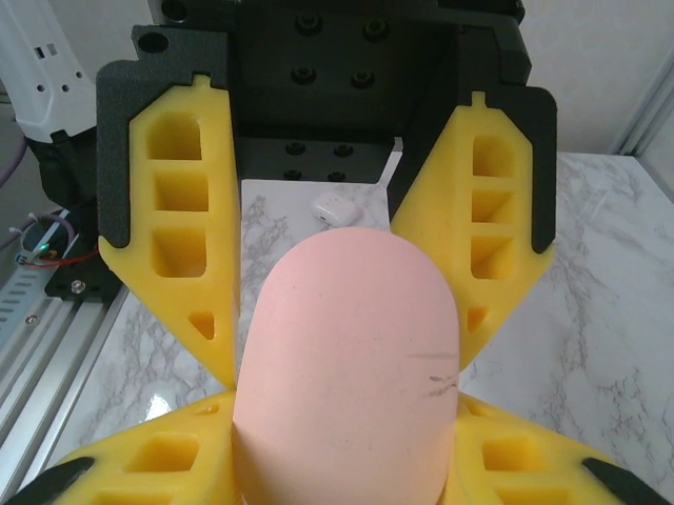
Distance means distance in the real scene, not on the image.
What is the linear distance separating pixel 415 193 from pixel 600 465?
80 millimetres

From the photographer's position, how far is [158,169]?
8.9 centimetres

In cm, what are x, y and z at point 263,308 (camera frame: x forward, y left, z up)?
(7.9, 1.4, -1.1)

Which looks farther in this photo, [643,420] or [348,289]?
[643,420]

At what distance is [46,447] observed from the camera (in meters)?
0.330

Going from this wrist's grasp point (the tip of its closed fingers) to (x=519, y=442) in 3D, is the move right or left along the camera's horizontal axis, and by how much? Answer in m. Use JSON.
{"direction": "right", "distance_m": 0.030}

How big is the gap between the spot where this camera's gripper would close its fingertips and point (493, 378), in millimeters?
339

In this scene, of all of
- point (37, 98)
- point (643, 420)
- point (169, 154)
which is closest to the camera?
point (169, 154)

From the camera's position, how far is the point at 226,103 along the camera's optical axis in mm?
94

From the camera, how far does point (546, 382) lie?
0.387 m

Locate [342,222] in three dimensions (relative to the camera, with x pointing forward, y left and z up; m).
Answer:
(0.520, -0.005, 0.038)

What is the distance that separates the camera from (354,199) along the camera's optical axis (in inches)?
22.21

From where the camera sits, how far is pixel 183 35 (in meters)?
0.095

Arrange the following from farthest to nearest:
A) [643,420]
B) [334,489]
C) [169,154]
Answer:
1. [643,420]
2. [169,154]
3. [334,489]

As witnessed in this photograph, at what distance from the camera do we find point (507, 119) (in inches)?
4.02

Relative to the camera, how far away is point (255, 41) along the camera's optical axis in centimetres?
10.5

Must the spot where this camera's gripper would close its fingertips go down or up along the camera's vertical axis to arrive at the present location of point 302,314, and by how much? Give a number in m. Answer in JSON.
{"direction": "up", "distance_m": 0.024}

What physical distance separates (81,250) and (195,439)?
0.471 meters

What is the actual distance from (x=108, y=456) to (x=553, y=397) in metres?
0.405

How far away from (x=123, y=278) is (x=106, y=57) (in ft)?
2.368

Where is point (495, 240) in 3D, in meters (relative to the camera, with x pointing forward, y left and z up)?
(0.101, -0.038, 0.003)

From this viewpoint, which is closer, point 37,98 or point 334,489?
point 334,489

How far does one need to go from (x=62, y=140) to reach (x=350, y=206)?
31.2cm

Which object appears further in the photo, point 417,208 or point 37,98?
point 37,98

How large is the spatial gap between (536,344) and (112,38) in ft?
2.383

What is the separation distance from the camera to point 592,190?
23.81 inches

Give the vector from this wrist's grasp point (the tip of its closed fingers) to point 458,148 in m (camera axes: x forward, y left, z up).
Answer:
(0.007, -0.028, 0.061)
